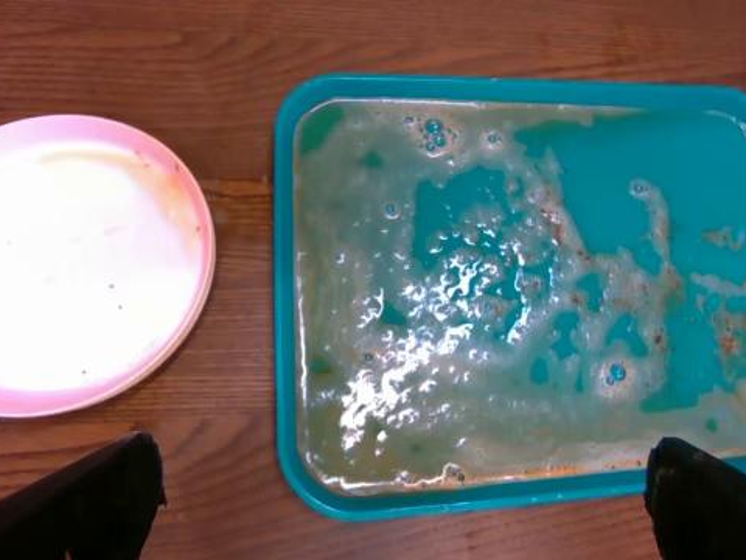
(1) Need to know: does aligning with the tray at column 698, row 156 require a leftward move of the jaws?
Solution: No.
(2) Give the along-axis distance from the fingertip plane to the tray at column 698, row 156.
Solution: Around 34.4 centimetres to go.
